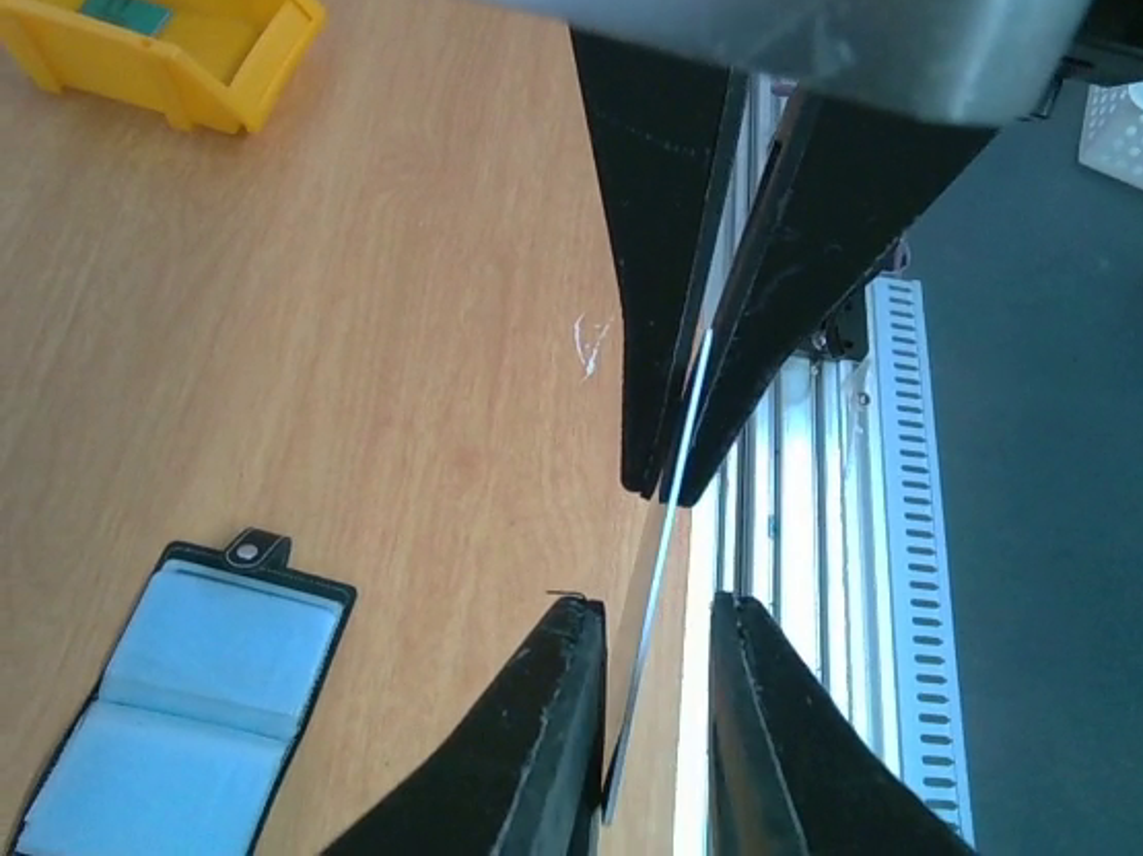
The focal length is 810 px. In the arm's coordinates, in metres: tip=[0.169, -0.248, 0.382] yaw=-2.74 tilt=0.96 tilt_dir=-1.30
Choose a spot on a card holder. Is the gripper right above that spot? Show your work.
Card holder: pixel (171, 762)
Where the gripper would land: (526, 751)
Gap right in the image ~ -0.168 m
Gap up in the image ~ -0.009 m
Image right, in the arm's axes = (cos(yaw), sin(yaw)) = (cos(-2.74), sin(-2.74)) = (-0.920, -0.391)
Image up, in the arm's axes = (-sin(yaw), cos(yaw)) = (0.391, -0.920)
Move = gap right * image right + gap up * image up = -0.168 * (-0.920, -0.391) + (-0.009) * (0.391, -0.920) = (0.151, 0.074) m
Target = tip + move = (0.169, -0.248) + (0.151, 0.074) = (0.320, -0.174) m
Length of the move = sqrt(0.151**2 + 0.074**2) = 0.168 m
Lined up (within 0.02 m)? 0.168 >= 0.02, so no
